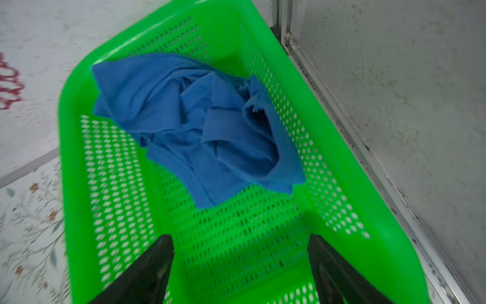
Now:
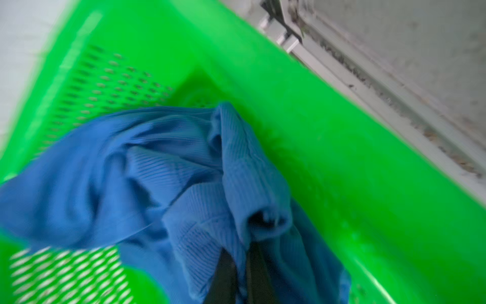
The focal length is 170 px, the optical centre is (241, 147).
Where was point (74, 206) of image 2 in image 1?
[136, 95]
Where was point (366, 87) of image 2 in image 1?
[315, 93]
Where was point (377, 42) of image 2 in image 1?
[323, 69]
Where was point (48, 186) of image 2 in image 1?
[129, 76]
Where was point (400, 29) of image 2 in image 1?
[331, 64]
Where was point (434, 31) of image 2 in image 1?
[341, 68]
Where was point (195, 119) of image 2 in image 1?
[222, 73]
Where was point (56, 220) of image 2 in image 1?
[124, 99]
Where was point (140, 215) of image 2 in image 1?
[178, 113]
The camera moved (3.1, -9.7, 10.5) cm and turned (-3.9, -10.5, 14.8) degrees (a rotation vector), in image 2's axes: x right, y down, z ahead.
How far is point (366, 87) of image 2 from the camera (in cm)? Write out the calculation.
In image 1: (315, 93)
Lens distortion: small
With the camera's turn undone = (315, 93) rotated by (3.9, 10.5, -14.8) degrees = (338, 50)
Disparity in y = 50 - 87 = -37 px
Pixels from centre = 50 - 147 = -97 px
Depth = (focal length × move down - pixels from centre × move ahead) / disparity = (170 × (-9.7) - (-97) × 10.5) / (-37) = (-1649 - (-1018.5)) / (-37) = -630.5 / (-37) = 17.0 cm
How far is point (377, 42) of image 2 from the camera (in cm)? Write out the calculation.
In image 1: (323, 69)
Lens distortion: small, but non-square pixels can throw off triangulation
Estimated depth ≈ 15.3 cm
